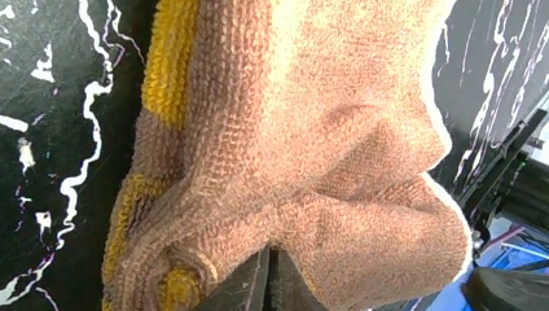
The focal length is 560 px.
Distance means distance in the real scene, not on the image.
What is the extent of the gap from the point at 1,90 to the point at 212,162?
0.039 metres

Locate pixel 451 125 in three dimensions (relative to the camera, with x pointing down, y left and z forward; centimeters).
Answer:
(-1.6, -9.7, 31.1)

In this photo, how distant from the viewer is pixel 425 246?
0.584 feet

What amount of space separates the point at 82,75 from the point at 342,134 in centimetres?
7.3

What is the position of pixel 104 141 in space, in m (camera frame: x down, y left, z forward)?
(-0.002, 0.033, 0.108)

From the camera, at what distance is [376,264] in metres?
0.168

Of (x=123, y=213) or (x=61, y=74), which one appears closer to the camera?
(x=61, y=74)

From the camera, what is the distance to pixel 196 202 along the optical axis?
11.1 centimetres

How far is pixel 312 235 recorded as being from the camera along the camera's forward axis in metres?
0.149

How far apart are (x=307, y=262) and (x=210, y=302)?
53mm

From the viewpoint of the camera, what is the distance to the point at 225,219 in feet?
0.401

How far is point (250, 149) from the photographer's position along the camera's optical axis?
11.4 cm

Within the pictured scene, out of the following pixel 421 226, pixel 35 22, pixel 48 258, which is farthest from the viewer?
pixel 421 226

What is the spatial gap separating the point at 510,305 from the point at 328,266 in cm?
4.8

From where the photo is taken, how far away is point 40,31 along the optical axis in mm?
88

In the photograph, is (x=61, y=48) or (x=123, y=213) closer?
(x=61, y=48)

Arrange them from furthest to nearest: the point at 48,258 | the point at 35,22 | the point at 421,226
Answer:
the point at 421,226, the point at 48,258, the point at 35,22

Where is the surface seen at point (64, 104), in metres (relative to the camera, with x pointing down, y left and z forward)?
(-0.009, 0.036, 0.097)

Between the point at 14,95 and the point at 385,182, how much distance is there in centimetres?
11.9

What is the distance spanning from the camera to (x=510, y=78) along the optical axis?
39.2 cm

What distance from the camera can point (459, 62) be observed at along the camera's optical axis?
27.5 centimetres

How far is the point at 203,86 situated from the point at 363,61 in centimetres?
6.0
